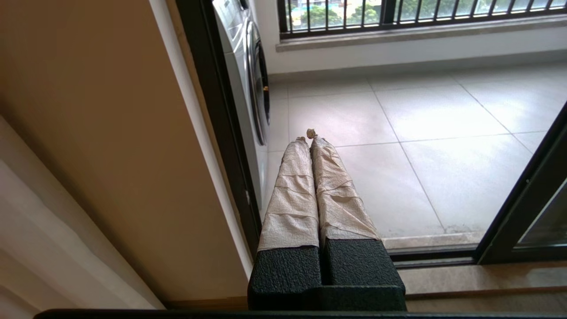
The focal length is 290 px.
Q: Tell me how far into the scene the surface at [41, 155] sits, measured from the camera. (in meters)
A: approximately 0.562 m
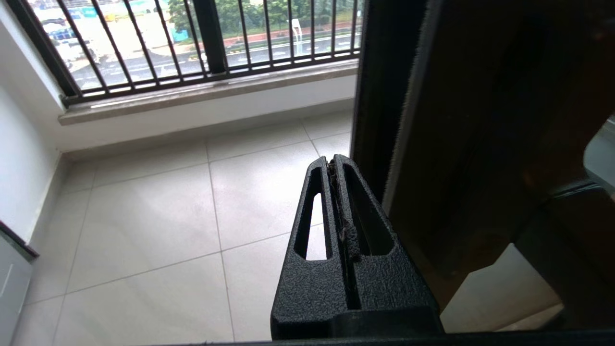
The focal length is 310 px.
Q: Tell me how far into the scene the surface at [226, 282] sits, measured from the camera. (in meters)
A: approximately 1.205 m
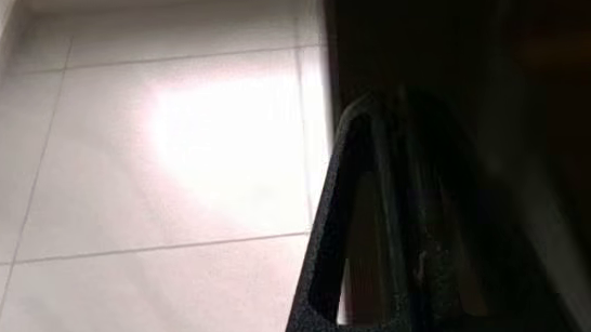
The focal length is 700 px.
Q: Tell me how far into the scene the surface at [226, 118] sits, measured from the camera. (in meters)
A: approximately 1.614 m
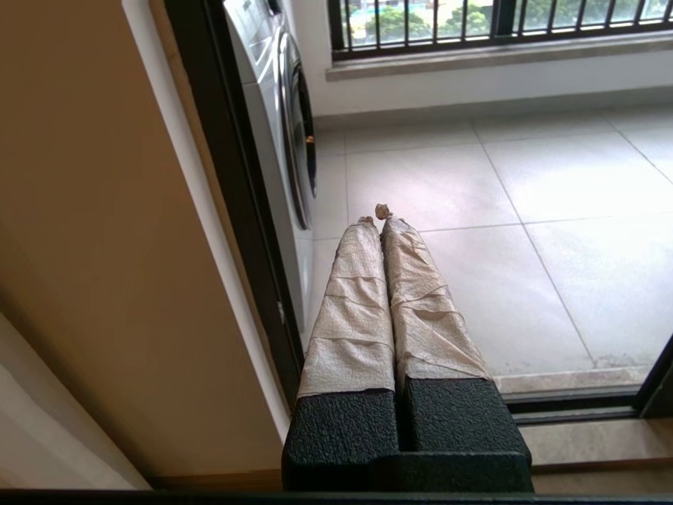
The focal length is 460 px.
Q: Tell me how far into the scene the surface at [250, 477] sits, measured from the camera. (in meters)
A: approximately 1.023 m
